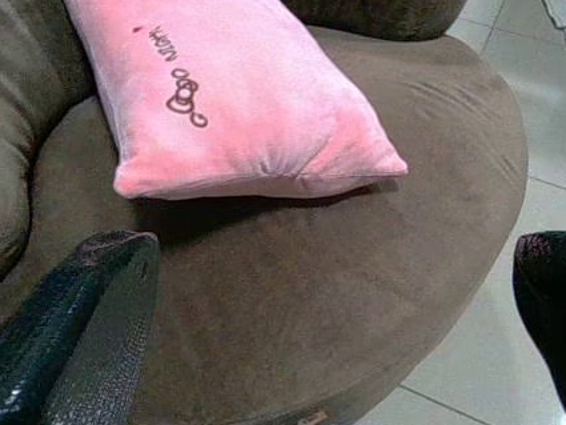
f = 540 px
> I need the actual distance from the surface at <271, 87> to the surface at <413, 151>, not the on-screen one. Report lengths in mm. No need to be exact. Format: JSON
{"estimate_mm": 215}
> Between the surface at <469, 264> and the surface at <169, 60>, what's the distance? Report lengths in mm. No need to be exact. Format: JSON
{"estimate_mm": 346}
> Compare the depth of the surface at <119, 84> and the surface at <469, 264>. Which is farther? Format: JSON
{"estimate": "surface at <469, 264>"}
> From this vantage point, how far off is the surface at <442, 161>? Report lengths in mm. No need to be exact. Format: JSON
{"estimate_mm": 591}
